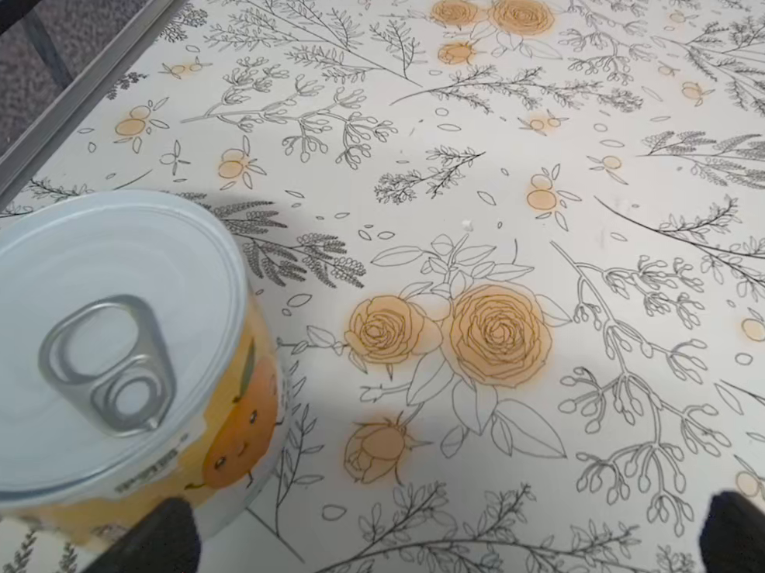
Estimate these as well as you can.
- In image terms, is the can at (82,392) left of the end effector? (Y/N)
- Y
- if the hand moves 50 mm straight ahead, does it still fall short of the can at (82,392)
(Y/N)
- N
